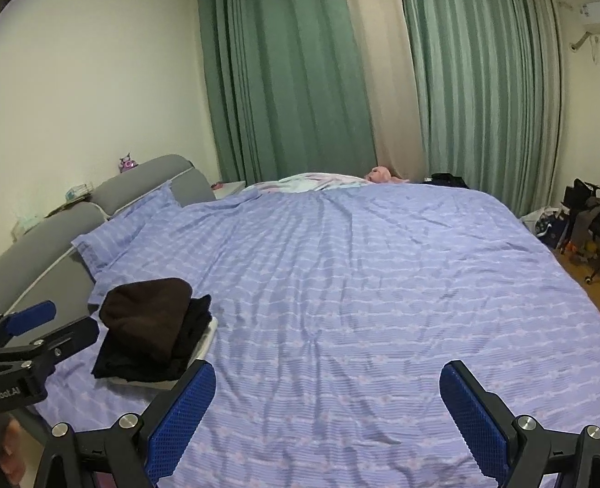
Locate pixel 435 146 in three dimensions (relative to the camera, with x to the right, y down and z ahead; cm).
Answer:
(114.5, -88.1, 216.4)

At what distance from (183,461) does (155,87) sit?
2.31 meters

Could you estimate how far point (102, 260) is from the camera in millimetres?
968

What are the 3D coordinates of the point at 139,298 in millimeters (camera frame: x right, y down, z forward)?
(-413, 124, 629)

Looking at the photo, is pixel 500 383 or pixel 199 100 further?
pixel 199 100

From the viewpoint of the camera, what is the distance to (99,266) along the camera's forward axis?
958 millimetres

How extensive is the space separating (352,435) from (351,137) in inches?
90.44

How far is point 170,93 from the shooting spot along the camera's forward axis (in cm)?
194.8

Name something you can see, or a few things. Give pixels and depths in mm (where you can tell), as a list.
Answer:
- pillow [127,234]: 1120 mm
- grey headboard [54,239]

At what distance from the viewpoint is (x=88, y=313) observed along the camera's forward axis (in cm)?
87.9

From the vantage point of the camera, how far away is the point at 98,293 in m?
0.89

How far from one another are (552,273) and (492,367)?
1.958ft

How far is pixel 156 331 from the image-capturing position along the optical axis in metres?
0.55

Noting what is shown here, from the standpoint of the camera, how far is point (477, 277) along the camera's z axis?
774 mm

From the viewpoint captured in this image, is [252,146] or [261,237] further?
[252,146]

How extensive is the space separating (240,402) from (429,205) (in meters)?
1.26

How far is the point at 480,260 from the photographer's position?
0.85 metres

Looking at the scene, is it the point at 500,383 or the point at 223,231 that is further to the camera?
the point at 223,231
